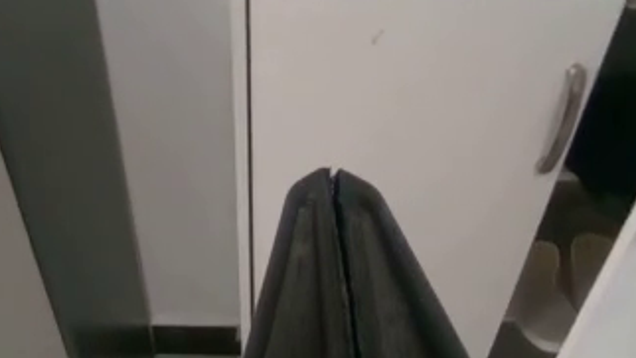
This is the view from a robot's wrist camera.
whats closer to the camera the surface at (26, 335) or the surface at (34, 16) surface at (34, 16)
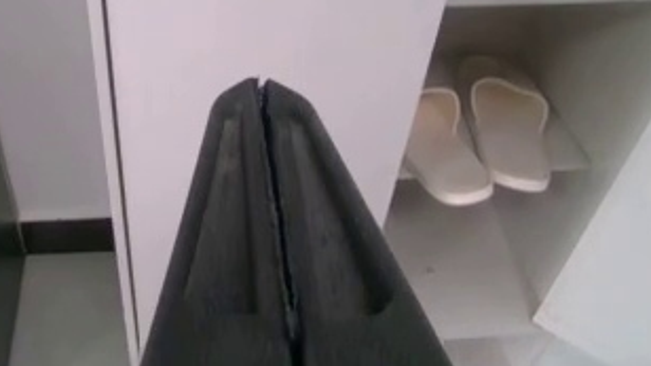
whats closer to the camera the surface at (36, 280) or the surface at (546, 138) surface at (546, 138)
